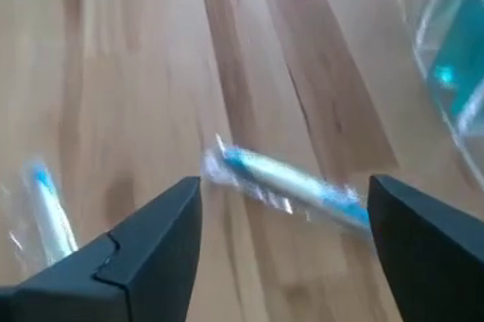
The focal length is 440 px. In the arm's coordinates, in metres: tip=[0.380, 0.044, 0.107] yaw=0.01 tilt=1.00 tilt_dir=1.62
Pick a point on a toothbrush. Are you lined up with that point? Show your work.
Toothbrush: pixel (256, 168)
Spot straight below the gripper: (289, 305)
Offset right in the picture ≈ -0.014 m
Offset up in the picture ≈ 0.069 m
Picture right, in the arm's axes = (cos(yaw), sin(yaw)) = (cos(0.01), sin(0.01)) = (1.000, 0.010)
Picture up, in the arm's axes = (-sin(yaw), cos(yaw)) = (-0.010, 1.000)
Move = offset right × picture right + offset up × picture up = -0.014 × (1.000, 0.010) + 0.069 × (-0.010, 1.000) = (-0.015, 0.069) m
Target = tip + move = (0.380, 0.044) + (-0.015, 0.069) = (0.365, 0.113) m
Length of the move = √((-0.015)² + 0.069²) = 0.071 m
Lined up (within 0.02 m)? 0.071 ≥ 0.02, so no
